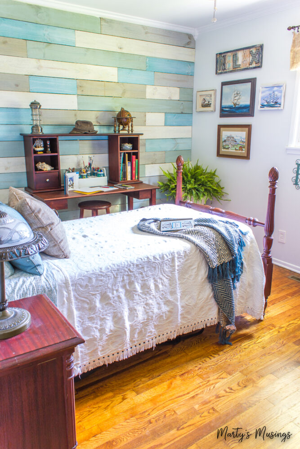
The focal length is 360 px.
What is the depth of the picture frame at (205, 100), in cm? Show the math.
Edge pixels: (205, 90), (205, 111)
Real span ~ 25.7 cm
Apparent span = 111 - 90 = 21 px
Depth = focal length * real span / apparent span = 360 * 25.7 / 21 = 440.6 cm
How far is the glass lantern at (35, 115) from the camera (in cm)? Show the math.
Edge pixels: (35, 100), (37, 133)
Real span ~ 30.6 cm
Apparent span = sqrt((37 - 35)**2 + (133 - 100)**2) = 33 px
Depth = focal length * real span / apparent span = 360 * 30.6 / 33 = 333.8 cm
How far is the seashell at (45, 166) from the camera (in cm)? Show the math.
Edge pixels: (35, 165), (53, 167)
Real span ~ 17.2 cm
Apparent span = sqrt((53 - 35)**2 + (167 - 165)**2) = 18 px
Depth = focal length * real span / apparent span = 360 * 17.2 / 18 = 344.0 cm
